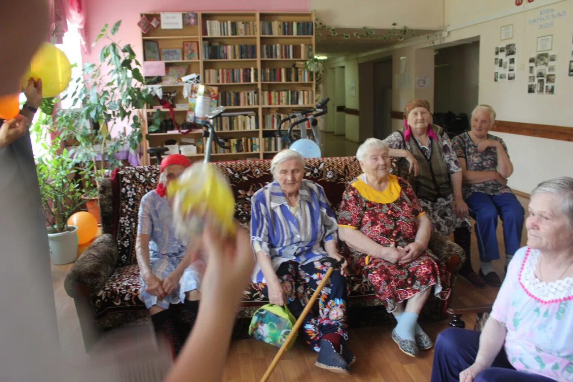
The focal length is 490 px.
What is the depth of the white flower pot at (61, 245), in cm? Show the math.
Endpoints: (67, 225), (66, 264)
Physical size ≈ 31.3 cm
Apparent size = √((67 - 66)² + (264 - 225)²) = 39 px
Distance from the camera = focal length · physical size / apparent size = 490 · 31.3 / 39 = 393.3 cm
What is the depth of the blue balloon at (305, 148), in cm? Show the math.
Endpoints: (288, 148), (320, 148)
Physical size ≈ 29.0 cm
Apparent size = 320 - 288 = 32 px
Distance from the camera = focal length · physical size / apparent size = 490 · 29.0 / 32 = 444.1 cm
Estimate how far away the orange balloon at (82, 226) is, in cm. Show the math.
Endpoints: (76, 212), (91, 240)
Physical size ≈ 29.3 cm
Apparent size = √((91 - 76)² + (240 - 212)²) = 32 px
Distance from the camera = focal length · physical size / apparent size = 490 · 29.3 / 32 = 448.7 cm
